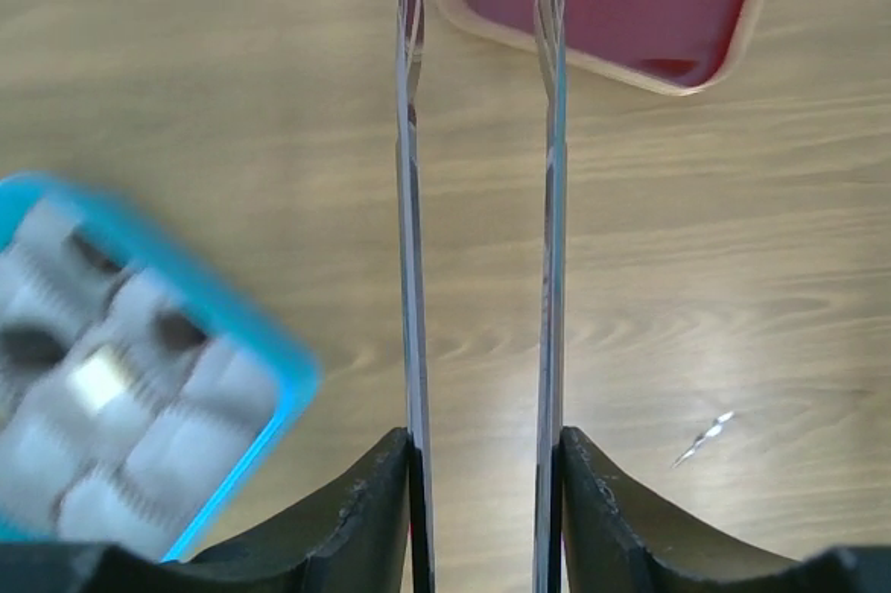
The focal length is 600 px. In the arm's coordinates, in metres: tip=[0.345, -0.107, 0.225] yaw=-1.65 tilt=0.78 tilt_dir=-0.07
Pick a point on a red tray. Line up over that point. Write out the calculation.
Red tray: pixel (608, 38)
Spot straight below the gripper: (492, 362)
Gap right in the image ~ 0.068 m
Gap up in the image ~ 0.183 m
Image right, in the arm's axes = (cos(yaw), sin(yaw)) = (cos(-1.65), sin(-1.65)) = (-0.079, -0.997)
Image up, in the arm's axes = (-sin(yaw), cos(yaw)) = (0.997, -0.079)
Move = gap right * image right + gap up * image up = 0.068 * (-0.079, -0.997) + 0.183 * (0.997, -0.079) = (0.177, -0.082) m
New position = tip + move = (0.345, -0.107) + (0.177, -0.082) = (0.522, -0.189) m
Distance to move = sqrt(0.177**2 + (-0.082)**2) = 0.195 m
Lined up already (within 0.02 m)? 0.195 >= 0.02, so no
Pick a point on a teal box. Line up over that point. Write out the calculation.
Teal box: pixel (253, 455)
Spot straight below the gripper: (492, 362)
Gap right in the image ~ -0.128 m
Gap up in the image ~ -0.044 m
Image right, in the arm's axes = (cos(yaw), sin(yaw)) = (cos(-1.65), sin(-1.65)) = (-0.079, -0.997)
Image up, in the arm's axes = (-sin(yaw), cos(yaw)) = (0.997, -0.079)
Move = gap right * image right + gap up * image up = -0.128 * (-0.079, -0.997) + (-0.044) * (0.997, -0.079) = (-0.034, 0.131) m
New position = tip + move = (0.345, -0.107) + (-0.034, 0.131) = (0.311, 0.024) m
Distance to move = sqrt((-0.034)**2 + 0.131**2) = 0.135 m
Lined up already (within 0.02 m)? 0.135 >= 0.02, so no
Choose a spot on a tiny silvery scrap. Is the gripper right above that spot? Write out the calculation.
Tiny silvery scrap: pixel (704, 440)
Spot straight below the gripper: (492, 362)
Gap right in the image ~ 0.132 m
Gap up in the image ~ -0.050 m
Image right, in the arm's axes = (cos(yaw), sin(yaw)) = (cos(-1.65), sin(-1.65)) = (-0.079, -0.997)
Image up, in the arm's axes = (-sin(yaw), cos(yaw)) = (0.997, -0.079)
Move = gap right * image right + gap up * image up = 0.132 * (-0.079, -0.997) + (-0.050) * (0.997, -0.079) = (-0.060, -0.128) m
New position = tip + move = (0.345, -0.107) + (-0.060, -0.128) = (0.285, -0.235) m
Distance to move = sqrt((-0.060)**2 + (-0.128)**2) = 0.141 m
Lined up (within 0.02 m)? 0.141 >= 0.02, so no
